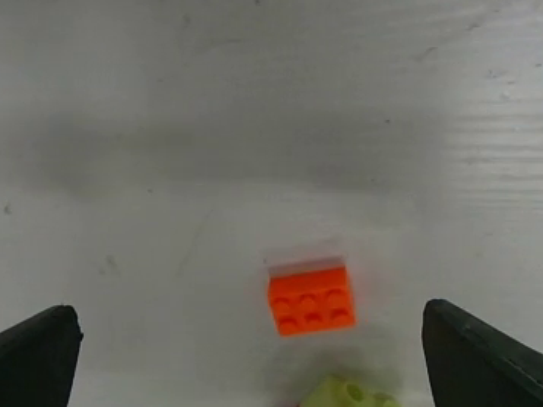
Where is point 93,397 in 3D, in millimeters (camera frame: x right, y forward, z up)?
(-66, 218, -72)

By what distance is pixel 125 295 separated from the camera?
19.3cm

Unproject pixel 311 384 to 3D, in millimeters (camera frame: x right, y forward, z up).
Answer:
(14, 206, -63)

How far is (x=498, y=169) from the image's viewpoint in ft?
0.527

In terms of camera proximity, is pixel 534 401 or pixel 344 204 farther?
pixel 344 204

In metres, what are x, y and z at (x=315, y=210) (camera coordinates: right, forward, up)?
(0.013, 0.172, -0.002)

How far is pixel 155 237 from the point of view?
181mm

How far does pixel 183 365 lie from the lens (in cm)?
20.6

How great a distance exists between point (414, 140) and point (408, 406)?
100 millimetres

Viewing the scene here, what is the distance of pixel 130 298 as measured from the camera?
0.634ft

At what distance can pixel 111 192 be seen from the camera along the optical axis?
174mm

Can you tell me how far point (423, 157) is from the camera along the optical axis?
161 mm

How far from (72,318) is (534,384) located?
0.104 metres

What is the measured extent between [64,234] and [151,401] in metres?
0.074

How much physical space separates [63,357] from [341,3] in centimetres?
10.5

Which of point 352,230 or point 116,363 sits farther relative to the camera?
point 116,363

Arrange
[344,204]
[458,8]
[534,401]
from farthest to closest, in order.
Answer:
1. [344,204]
2. [458,8]
3. [534,401]

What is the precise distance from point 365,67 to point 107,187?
0.262 ft

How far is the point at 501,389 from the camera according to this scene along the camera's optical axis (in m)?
0.097

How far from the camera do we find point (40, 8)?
150 mm

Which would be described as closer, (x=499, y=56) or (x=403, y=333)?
(x=499, y=56)

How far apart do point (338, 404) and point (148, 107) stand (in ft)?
0.360

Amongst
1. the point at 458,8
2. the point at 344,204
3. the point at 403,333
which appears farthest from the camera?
the point at 403,333
